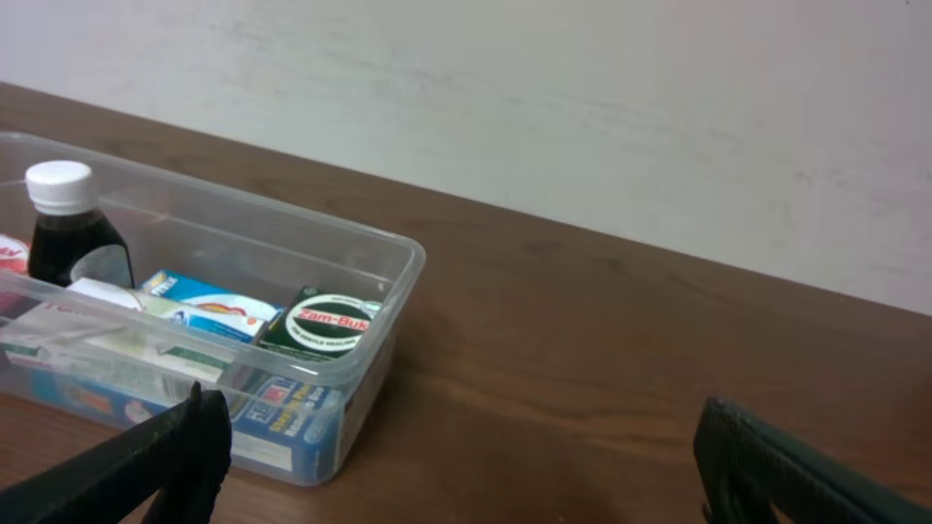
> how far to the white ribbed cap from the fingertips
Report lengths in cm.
29.9 centimetres
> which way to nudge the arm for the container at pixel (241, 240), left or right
left
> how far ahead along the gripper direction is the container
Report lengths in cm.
25.0 centimetres
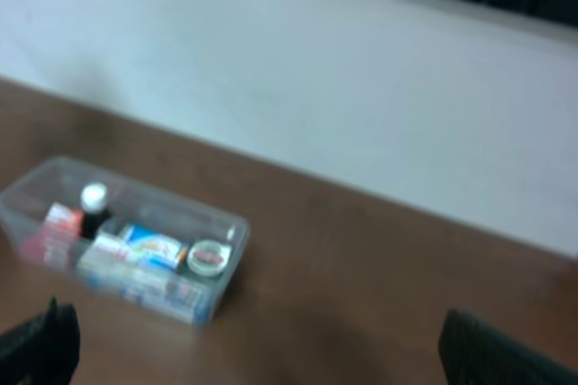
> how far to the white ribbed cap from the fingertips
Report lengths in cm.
44.8 centimetres
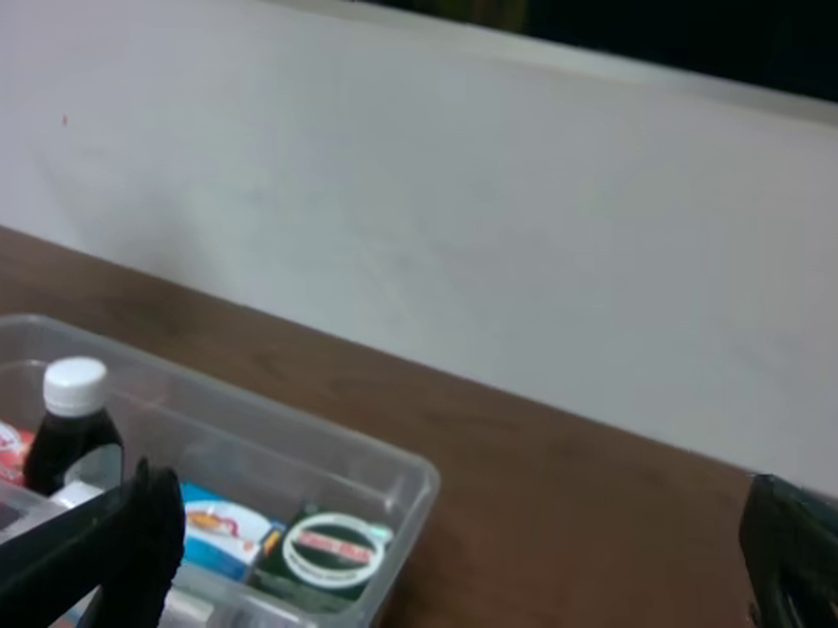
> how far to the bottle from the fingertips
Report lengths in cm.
32.7 centimetres
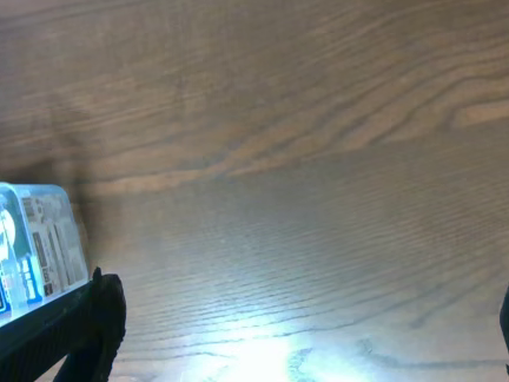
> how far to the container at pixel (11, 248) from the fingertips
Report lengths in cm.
31.9 centimetres
